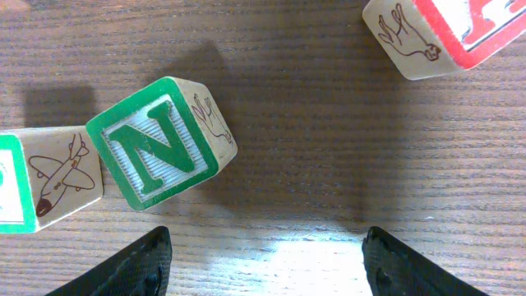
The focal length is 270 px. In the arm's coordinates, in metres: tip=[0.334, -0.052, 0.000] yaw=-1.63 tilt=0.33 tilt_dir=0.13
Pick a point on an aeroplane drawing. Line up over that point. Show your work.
Aeroplane drawing: pixel (53, 178)
Spot straight below the gripper: (264, 229)
Error right in the picture ≈ -0.066 m
Error up in the picture ≈ 0.025 m
Picture right, in the arm's axes = (cos(yaw), sin(yaw)) = (cos(-1.63), sin(-1.63)) = (-0.059, -0.998)
Picture up, in the arm's axes = (-sin(yaw), cos(yaw)) = (0.998, -0.059)
Move = error right * picture right + error up * picture up = -0.066 * (-0.059, -0.998) + 0.025 * (0.998, -0.059) = (0.029, 0.064) m
Target = tip + move = (0.334, -0.052) + (0.029, 0.064) = (0.363, 0.012) m
Distance to move = sqrt(0.029^2 + 0.064^2) = 0.070 m
Already lined up (within 0.02 m)? 0.070 >= 0.02, so no
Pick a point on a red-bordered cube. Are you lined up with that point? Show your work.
Red-bordered cube: pixel (445, 33)
Spot straight below the gripper: (264, 229)
Error right in the picture ≈ 0.045 m
Error up in the picture ≈ 0.065 m
Picture right, in the arm's axes = (cos(yaw), sin(yaw)) = (cos(-1.63), sin(-1.63)) = (-0.059, -0.998)
Picture up, in the arm's axes = (-sin(yaw), cos(yaw)) = (0.998, -0.059)
Move = error right * picture right + error up * picture up = 0.045 * (-0.059, -0.998) + 0.065 * (0.998, -0.059) = (0.062, -0.049) m
Target = tip + move = (0.334, -0.052) + (0.062, -0.049) = (0.396, -0.101) m
Distance to move = sqrt(0.062^2 + (-0.049)^2) = 0.079 m
Lined up (within 0.02 m)? 0.079 >= 0.02, so no
